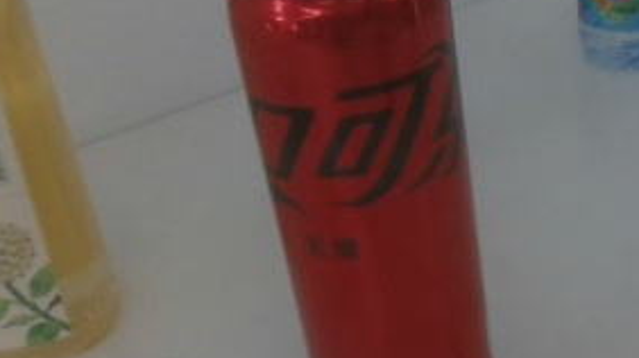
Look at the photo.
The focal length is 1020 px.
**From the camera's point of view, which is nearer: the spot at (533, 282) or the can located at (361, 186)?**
Of the spot at (533, 282) and the can located at (361, 186), nearest the camera position is the can located at (361, 186).

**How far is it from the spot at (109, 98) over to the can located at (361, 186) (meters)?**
In the real scene, the spot at (109, 98) and the can located at (361, 186) are separated by 0.346 meters, point to point.

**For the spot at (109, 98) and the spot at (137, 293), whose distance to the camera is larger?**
Between the spot at (109, 98) and the spot at (137, 293), the one lying at greater depth is the spot at (109, 98).

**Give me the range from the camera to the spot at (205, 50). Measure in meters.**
Relative to the camera, the spot at (205, 50) sits at a depth of 0.597 meters.

